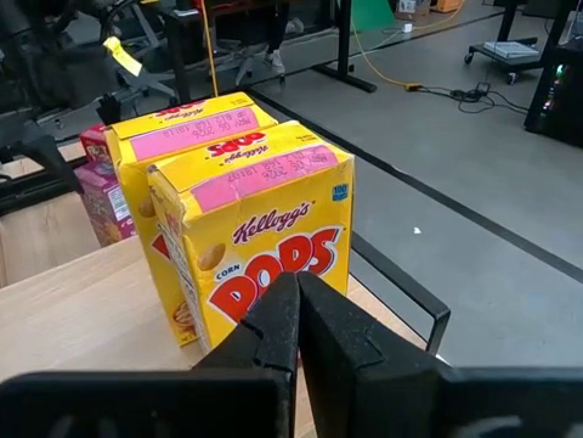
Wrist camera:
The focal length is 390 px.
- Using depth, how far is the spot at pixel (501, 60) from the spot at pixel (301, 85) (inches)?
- Roughly 62.2 in in a straight line.
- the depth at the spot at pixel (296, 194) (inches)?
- Maybe 5.8 in.
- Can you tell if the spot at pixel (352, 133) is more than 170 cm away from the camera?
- Yes
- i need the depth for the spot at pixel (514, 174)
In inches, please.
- Maybe 87.1 in.
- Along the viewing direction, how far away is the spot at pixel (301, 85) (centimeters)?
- Looks like 341.6 cm.
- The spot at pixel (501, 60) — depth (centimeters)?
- Close to 322.7 cm.
